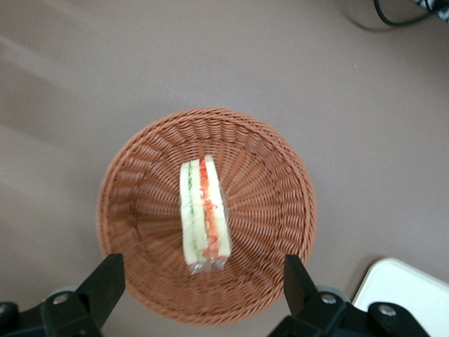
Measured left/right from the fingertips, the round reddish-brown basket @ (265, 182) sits 7.2 centimetres to the right.
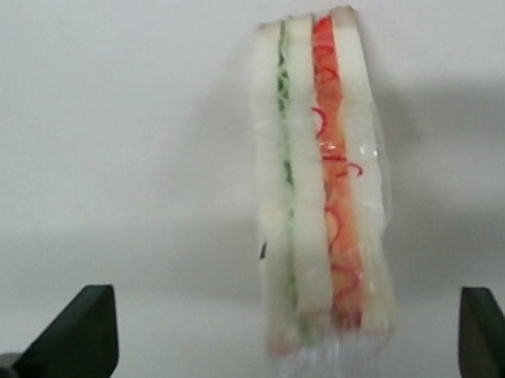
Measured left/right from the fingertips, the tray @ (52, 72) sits 12.6 centimetres to the left.
